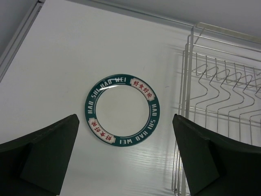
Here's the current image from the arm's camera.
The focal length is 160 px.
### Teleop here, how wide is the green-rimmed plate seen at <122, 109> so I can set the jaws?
18.1 cm

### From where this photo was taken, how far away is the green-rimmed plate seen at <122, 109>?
40.1 cm

